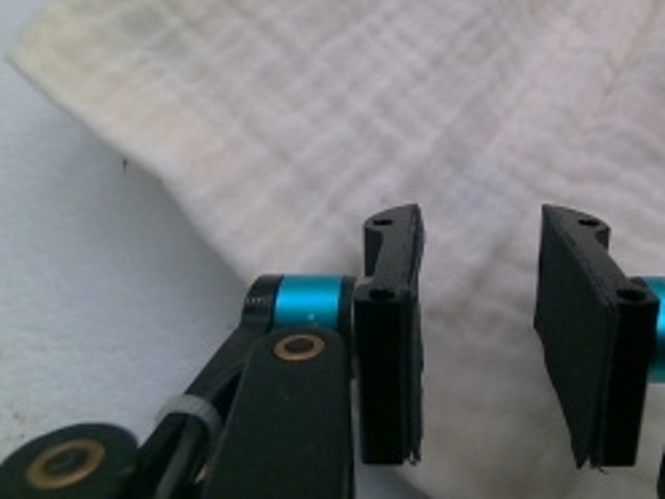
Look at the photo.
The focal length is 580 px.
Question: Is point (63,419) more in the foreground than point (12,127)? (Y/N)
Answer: Y

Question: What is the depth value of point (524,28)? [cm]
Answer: approx. 13.5 centimetres

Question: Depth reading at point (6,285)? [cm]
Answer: approx. 12.5 centimetres

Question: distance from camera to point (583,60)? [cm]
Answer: approx. 12.9 centimetres

